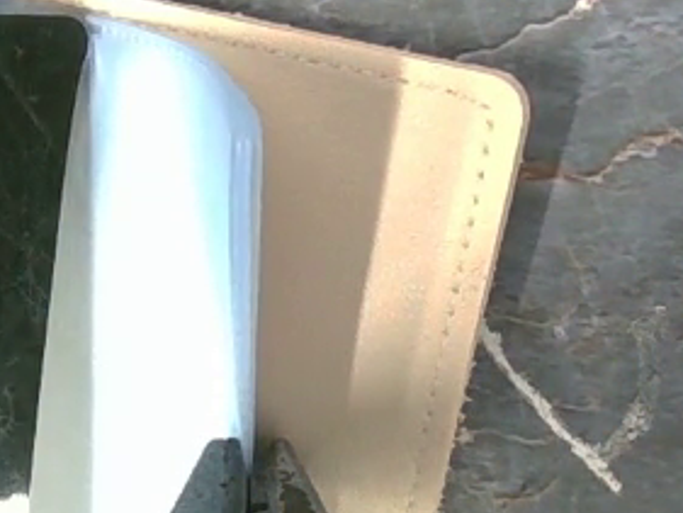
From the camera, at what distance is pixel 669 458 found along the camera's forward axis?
13.8 centimetres

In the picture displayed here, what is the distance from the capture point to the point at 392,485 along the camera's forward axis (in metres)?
0.15

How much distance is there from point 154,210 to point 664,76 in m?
0.07

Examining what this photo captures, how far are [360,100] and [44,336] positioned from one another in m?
0.06

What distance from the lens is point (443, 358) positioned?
14.0 centimetres

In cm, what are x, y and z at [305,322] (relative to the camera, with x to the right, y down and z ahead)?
(-0.5, 0.9, 14.4)

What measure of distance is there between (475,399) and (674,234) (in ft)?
0.11

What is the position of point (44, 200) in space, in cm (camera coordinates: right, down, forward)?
(-4.2, -0.8, 14.8)

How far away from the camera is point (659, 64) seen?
0.423ft

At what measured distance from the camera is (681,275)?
13.3 centimetres

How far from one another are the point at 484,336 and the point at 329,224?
0.084ft

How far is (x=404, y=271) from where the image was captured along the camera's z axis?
0.14 metres

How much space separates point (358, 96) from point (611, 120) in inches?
1.22

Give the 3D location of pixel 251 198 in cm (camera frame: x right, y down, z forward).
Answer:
(-1.2, -0.8, 14.2)

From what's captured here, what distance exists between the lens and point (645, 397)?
0.14 metres

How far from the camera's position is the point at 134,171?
0.14 meters

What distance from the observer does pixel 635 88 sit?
0.13m
